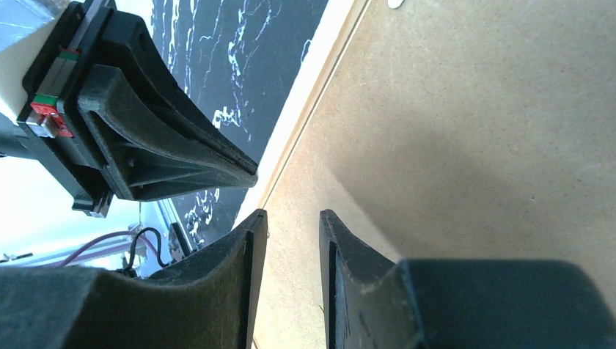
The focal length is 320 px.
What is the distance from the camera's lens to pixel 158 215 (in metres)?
0.577

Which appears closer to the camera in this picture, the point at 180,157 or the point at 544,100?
the point at 544,100

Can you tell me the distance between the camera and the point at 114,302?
0.129 feet

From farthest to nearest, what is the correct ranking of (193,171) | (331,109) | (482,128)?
1. (193,171)
2. (331,109)
3. (482,128)

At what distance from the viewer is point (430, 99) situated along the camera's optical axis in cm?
12.8

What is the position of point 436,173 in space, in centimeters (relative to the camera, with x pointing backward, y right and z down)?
(-13.0, 5.3, 0.0)

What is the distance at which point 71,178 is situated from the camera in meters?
0.158

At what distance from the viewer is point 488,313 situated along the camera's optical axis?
0.030m

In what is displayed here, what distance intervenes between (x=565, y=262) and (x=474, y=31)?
8.3 centimetres

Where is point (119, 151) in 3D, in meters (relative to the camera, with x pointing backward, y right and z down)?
(-0.163, -0.097, -0.012)

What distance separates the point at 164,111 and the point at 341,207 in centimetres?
11.0

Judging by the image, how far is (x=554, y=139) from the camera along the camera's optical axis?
0.321 ft

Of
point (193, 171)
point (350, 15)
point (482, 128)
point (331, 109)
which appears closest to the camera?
point (482, 128)

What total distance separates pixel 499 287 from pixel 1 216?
0.796m

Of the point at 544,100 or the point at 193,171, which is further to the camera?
the point at 193,171

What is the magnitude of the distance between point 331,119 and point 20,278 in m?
0.153

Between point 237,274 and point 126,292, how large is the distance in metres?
0.054

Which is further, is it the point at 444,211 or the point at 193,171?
the point at 193,171

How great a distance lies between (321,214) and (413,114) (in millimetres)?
62

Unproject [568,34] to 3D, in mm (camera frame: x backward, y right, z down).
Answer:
(-92, 76, -41)

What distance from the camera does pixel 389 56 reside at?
0.138m

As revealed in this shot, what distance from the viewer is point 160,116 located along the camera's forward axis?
17.3 cm

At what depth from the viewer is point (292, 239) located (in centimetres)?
22.0
